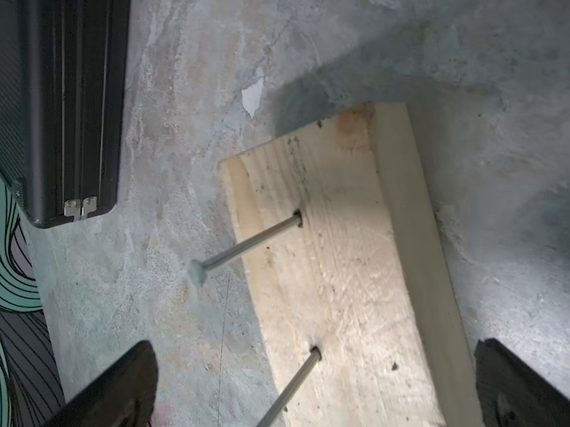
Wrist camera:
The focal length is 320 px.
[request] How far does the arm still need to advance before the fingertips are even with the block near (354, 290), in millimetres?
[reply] 22 millimetres
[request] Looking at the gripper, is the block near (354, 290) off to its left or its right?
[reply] Right
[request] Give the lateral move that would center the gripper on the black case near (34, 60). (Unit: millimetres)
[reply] Left: 184 millimetres
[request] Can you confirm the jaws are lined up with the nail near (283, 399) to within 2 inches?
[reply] Yep
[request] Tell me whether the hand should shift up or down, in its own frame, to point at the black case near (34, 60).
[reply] Up
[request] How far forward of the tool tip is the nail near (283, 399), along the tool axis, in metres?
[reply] 0.009 metres
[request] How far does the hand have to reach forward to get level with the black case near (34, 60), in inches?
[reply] 6.1 inches
